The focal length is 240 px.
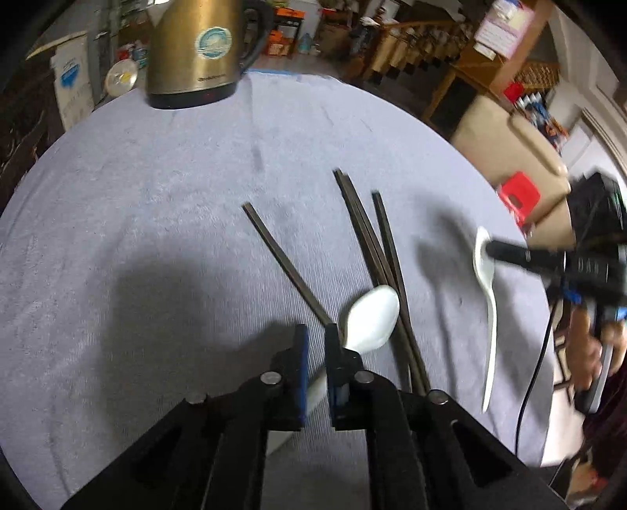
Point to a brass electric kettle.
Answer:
(200, 50)

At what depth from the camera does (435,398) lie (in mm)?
63

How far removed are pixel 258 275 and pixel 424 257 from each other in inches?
6.01

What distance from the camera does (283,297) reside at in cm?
15.5

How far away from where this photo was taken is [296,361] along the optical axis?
88 mm

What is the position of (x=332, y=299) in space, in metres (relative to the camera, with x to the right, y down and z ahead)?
(0.014, 0.020, 0.164)

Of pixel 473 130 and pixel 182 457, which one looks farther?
pixel 473 130

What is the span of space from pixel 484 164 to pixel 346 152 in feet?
5.453

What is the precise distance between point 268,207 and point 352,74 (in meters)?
3.167

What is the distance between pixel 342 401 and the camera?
0.230 ft

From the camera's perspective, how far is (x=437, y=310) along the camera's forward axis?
0.605ft

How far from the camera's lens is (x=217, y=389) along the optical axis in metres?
0.116

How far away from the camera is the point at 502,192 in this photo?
1.140 meters

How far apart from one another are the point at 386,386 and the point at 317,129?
11.97 inches

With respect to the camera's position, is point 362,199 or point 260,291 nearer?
point 260,291

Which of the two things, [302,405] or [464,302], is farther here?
[464,302]

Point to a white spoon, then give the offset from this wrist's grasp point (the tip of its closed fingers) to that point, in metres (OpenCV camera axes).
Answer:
[371,320], offset (0.039, -0.002, 0.021)

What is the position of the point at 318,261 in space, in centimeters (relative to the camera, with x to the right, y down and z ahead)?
(0.5, -0.6, 17.7)

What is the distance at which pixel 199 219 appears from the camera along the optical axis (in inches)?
6.56
